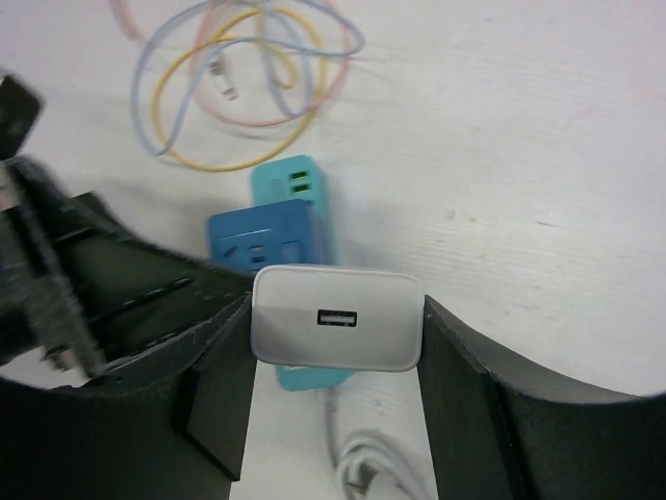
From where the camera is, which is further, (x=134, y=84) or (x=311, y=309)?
(x=134, y=84)

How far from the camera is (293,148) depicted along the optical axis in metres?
0.320

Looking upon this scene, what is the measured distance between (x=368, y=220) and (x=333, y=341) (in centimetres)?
18.8

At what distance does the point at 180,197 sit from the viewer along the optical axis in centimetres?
33.5

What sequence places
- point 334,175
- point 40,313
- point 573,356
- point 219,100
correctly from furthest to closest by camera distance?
1. point 219,100
2. point 334,175
3. point 573,356
4. point 40,313

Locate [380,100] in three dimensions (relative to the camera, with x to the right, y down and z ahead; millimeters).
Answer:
(30, -119, 310)

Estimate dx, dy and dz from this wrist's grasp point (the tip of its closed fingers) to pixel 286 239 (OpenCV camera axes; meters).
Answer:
(-0.027, -0.027, 0.067)

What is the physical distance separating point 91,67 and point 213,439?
0.402 metres

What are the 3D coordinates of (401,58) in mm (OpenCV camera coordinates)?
(46, -151, 311)

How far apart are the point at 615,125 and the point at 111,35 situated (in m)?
0.420

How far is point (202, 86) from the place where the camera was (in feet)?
1.123

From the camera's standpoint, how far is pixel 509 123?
290 millimetres

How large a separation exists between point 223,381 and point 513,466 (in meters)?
0.065

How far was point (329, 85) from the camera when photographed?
1.049 feet

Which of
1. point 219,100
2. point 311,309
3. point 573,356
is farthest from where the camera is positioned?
point 219,100

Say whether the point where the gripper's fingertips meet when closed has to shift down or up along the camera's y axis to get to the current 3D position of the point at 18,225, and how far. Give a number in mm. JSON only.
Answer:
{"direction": "up", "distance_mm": 31}

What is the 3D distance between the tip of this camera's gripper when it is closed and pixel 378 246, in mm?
154

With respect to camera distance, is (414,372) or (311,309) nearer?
(311,309)

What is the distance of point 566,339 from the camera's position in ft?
0.877

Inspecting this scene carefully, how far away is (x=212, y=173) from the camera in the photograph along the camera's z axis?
0.331m

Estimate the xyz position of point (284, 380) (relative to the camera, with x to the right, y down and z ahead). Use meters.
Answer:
(-0.037, 0.081, 0.268)

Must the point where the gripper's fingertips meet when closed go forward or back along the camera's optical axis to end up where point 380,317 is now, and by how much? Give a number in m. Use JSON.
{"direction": "back", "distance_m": 0.027}

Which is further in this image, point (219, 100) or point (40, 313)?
point (219, 100)

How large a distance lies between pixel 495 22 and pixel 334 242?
202 mm

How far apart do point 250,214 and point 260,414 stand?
0.162m

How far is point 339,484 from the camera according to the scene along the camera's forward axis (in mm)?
266

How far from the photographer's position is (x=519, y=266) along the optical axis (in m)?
0.278
